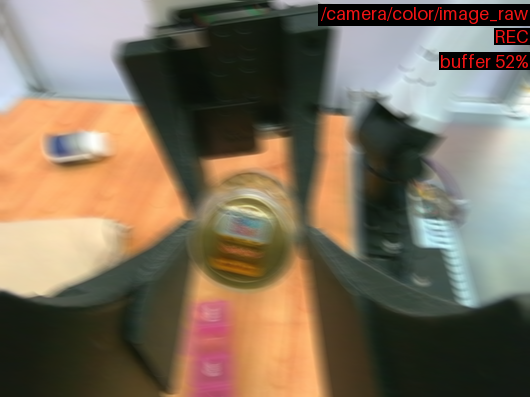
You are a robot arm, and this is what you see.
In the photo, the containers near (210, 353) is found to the left of the gripper.
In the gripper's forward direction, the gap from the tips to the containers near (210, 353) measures 13 mm.
